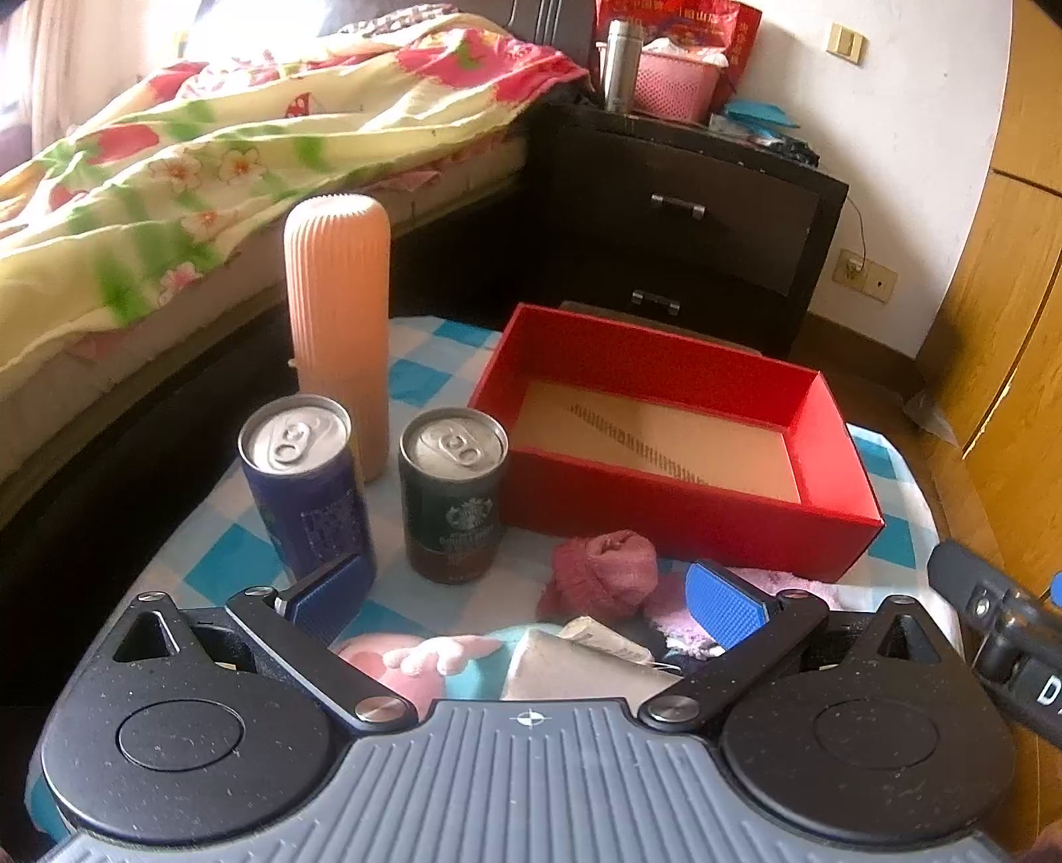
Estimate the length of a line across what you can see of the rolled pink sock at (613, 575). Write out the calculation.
Real size ~ 5.8 cm
Endpoints: (552, 566), (658, 583)
Size in the image = sqrt((658 - 552)**2 + (583 - 566)**2) = 107 px
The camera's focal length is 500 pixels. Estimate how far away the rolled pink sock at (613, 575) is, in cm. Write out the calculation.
Depth = focal length * real size / size in the image = 500 * 5.8 / 107 = 27.1 cm
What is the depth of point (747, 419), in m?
0.435
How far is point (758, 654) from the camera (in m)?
0.073
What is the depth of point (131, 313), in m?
0.235
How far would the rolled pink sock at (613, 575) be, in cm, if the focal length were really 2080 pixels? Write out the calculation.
Depth = focal length * real size / size in the image = 2080 * 5.8 / 107 = 112.7 cm
